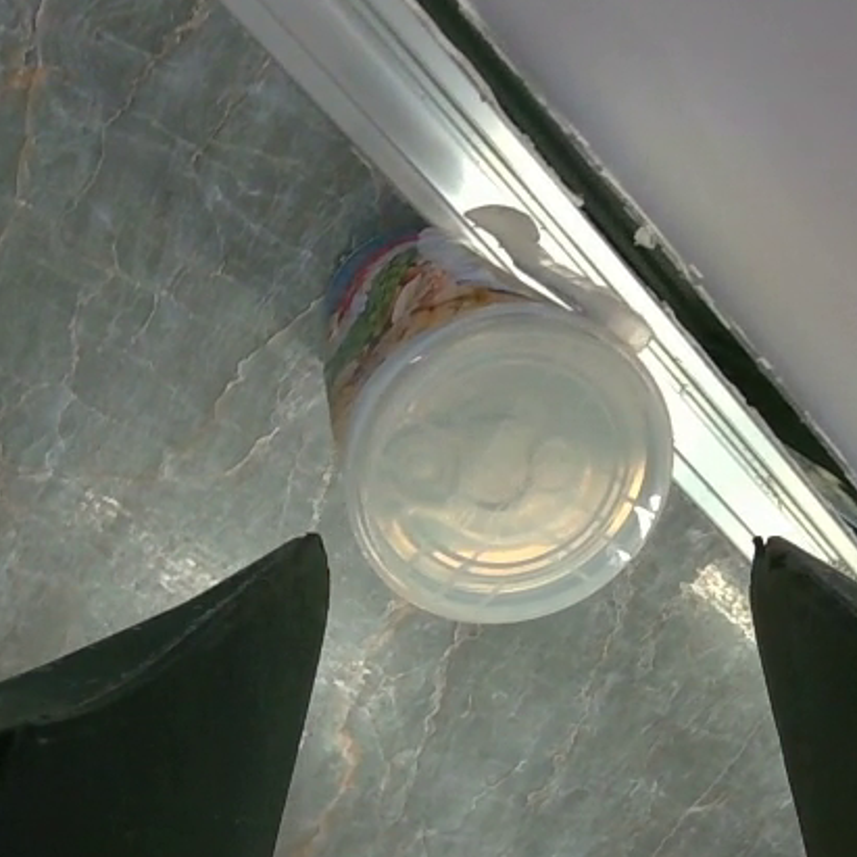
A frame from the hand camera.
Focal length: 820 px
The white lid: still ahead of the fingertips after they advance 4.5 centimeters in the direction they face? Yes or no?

no

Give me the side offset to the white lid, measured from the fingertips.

0.6 centimeters to the left

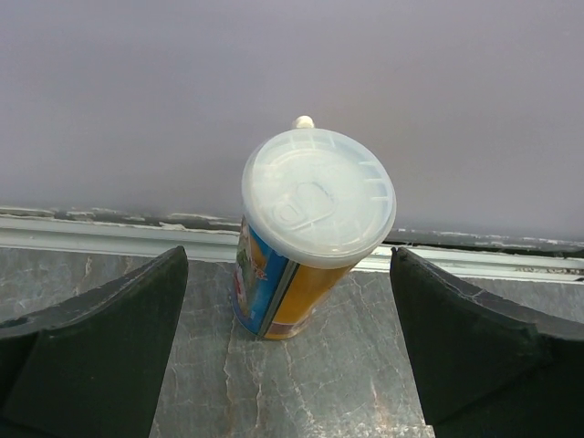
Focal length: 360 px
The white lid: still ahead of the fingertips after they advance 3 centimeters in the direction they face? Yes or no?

no

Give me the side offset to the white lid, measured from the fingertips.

1.3 centimeters to the right

